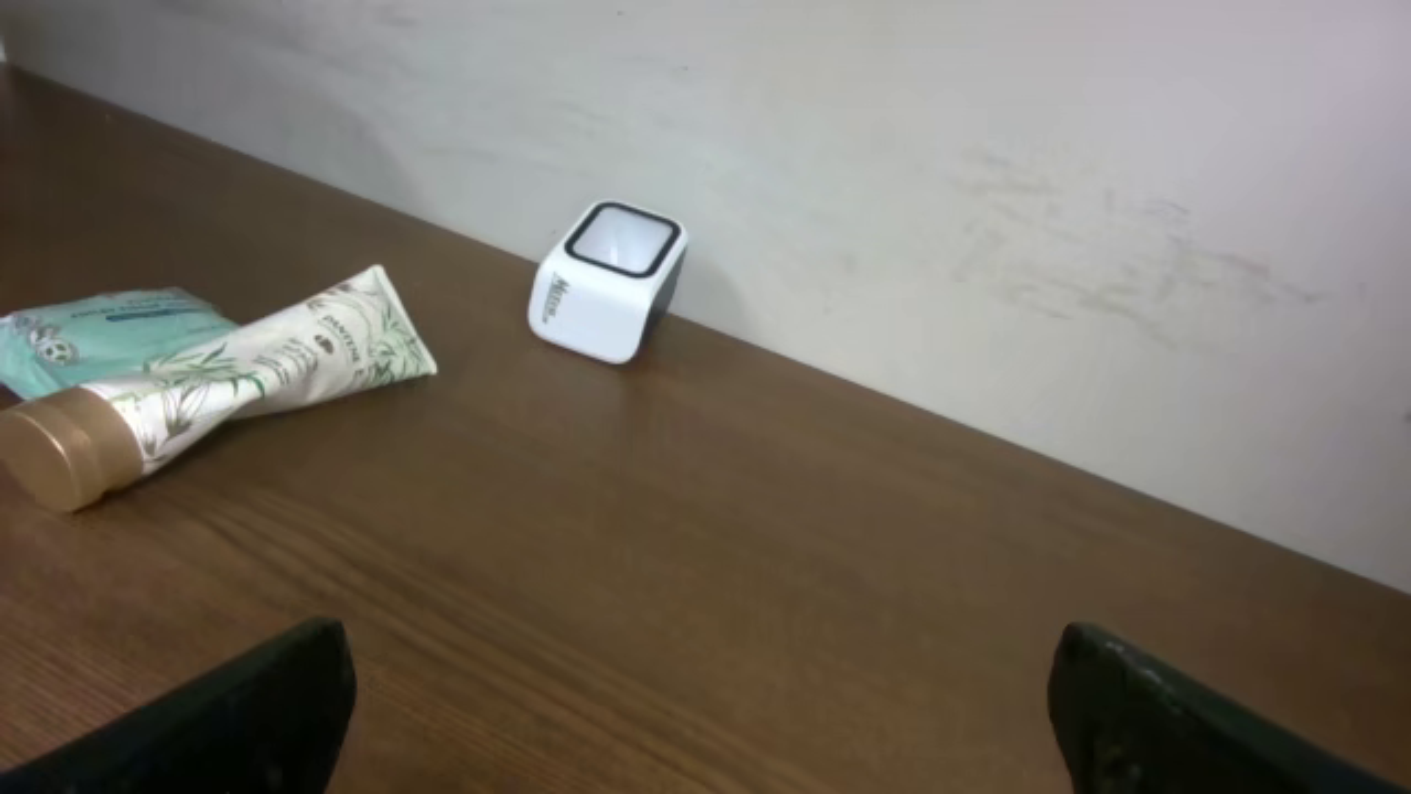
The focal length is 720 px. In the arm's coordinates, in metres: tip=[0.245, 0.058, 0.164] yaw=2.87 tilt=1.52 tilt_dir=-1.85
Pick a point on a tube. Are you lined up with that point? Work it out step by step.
Tube: at (91, 437)
Spot straight below the gripper: below the picture
Offset right in the picture ≈ -0.227 m
Offset up in the picture ≈ 0.181 m
Picture right, in the arm's axes = (cos(yaw), sin(yaw)) = (cos(2.87), sin(2.87)) = (-0.963, 0.268)
Picture up, in the arm's axes = (-sin(yaw), cos(yaw)) = (-0.268, -0.963)
Move = offset right × picture right + offset up × picture up = -0.227 × (-0.963, 0.268) + 0.181 × (-0.268, -0.963) = (0.170, -0.235) m
New position = tip + move = (0.245, 0.058) + (0.170, -0.235) = (0.415, -0.177) m
Length of the move = √(0.170² + (-0.235)²) = 0.290 m
Lined up (within 0.02 m)? 0.290 ≥ 0.02, so no
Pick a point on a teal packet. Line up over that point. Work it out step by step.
Teal packet: at (76, 342)
Spot straight below the gripper: below the picture
Offset right in the picture ≈ -0.282 m
Offset up in the picture ≈ 0.247 m
Picture right, in the arm's axes = (cos(yaw), sin(yaw)) = (cos(2.87), sin(2.87)) = (-0.963, 0.268)
Picture up, in the arm's axes = (-sin(yaw), cos(yaw)) = (-0.268, -0.963)
Move = offset right × picture right + offset up × picture up = -0.282 × (-0.963, 0.268) + 0.247 × (-0.268, -0.963) = (0.205, -0.313) m
New position = tip + move = (0.245, 0.058) + (0.205, -0.313) = (0.450, -0.255) m
Length of the move = √(0.205² + (-0.313)²) = 0.374 m
Lined up already (within 0.02 m)? 0.374 ≥ 0.02, so no
